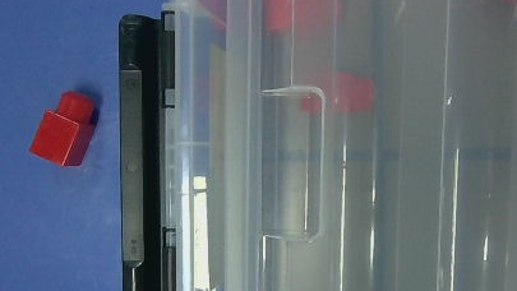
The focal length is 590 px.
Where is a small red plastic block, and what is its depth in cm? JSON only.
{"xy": [65, 130], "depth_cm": 46.5}
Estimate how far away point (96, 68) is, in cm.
49.1
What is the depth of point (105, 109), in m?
0.493
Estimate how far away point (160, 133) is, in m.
0.341
